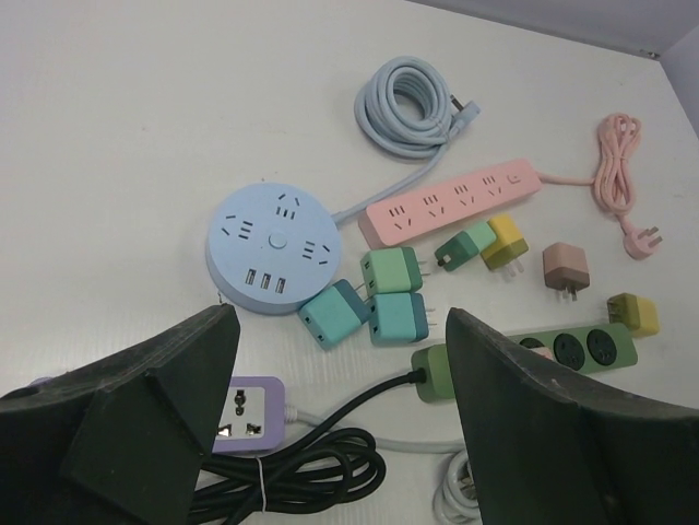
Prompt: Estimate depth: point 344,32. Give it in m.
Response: 0.51 m.

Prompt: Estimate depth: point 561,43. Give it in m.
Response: 0.67 m.

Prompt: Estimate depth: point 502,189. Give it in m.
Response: 0.46 m.

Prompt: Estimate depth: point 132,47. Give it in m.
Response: 0.40 m.

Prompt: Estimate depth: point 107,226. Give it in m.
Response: 0.33 m.

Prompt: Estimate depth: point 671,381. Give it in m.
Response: 0.48 m.

